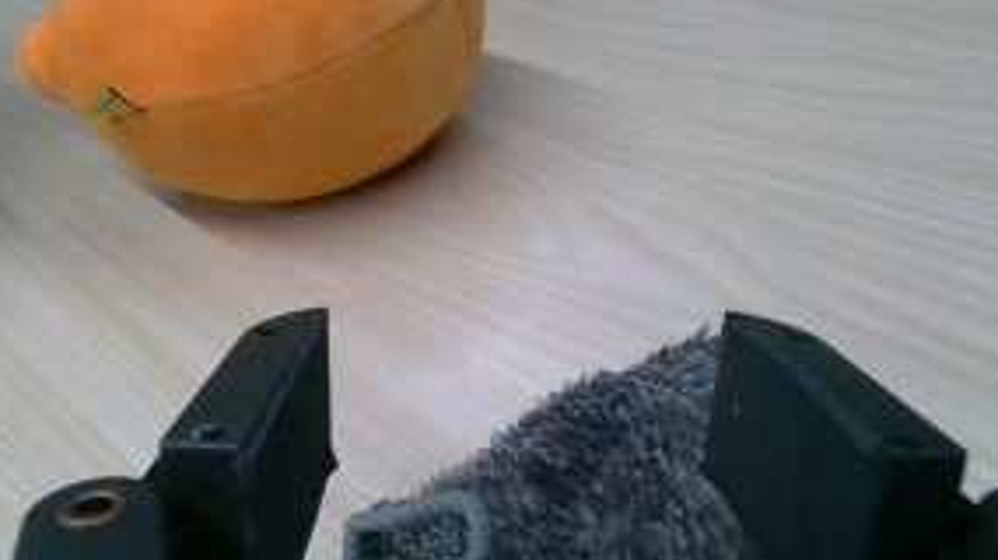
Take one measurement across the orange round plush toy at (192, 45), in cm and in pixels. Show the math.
Actual size ~ 14.9 cm
Opposite edges: (15, 45), (481, 45)
Size in the image = 481 - 15 = 466 px
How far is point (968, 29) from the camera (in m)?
0.28
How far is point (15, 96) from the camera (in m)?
0.38
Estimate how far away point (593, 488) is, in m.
0.14
